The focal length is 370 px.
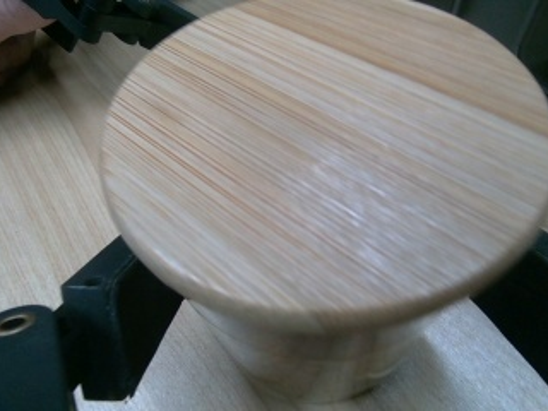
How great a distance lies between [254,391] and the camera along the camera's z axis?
0.10 meters

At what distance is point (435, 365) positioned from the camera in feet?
0.33

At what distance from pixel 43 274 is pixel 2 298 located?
1.3cm

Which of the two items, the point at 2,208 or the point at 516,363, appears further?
the point at 2,208

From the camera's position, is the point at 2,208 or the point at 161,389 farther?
the point at 2,208

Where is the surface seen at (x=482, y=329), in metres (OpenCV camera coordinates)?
(0.059, 0.035, 0.102)

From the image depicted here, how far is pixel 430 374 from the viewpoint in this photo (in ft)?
0.32

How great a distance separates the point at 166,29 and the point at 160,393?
0.13 meters

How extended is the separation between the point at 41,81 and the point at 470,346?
216 millimetres

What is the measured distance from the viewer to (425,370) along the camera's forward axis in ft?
0.32

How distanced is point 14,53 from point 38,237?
0.10 m

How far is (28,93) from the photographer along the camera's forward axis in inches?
7.25

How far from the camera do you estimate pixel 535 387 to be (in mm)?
93

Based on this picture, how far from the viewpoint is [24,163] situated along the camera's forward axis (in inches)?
6.15

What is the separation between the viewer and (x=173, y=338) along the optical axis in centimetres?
11.0

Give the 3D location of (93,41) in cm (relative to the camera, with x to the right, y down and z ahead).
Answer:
(-6.3, -5.8, 13.4)

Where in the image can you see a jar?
(317, 360)
